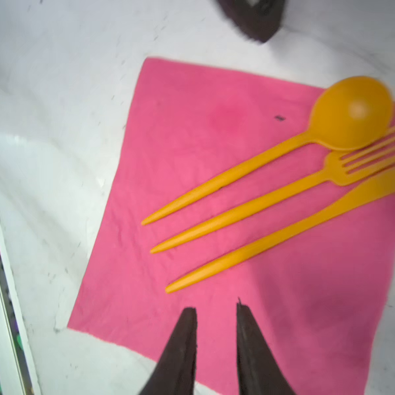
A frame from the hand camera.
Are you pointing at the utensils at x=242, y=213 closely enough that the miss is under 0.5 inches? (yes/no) no
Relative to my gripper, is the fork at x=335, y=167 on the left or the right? right
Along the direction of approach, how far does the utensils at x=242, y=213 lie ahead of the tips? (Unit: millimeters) 67 millimeters
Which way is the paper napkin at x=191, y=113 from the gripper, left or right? left
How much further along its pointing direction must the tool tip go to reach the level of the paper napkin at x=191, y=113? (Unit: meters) 0.111 meters
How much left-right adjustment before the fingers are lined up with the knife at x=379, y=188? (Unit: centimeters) right by 10.7 centimeters
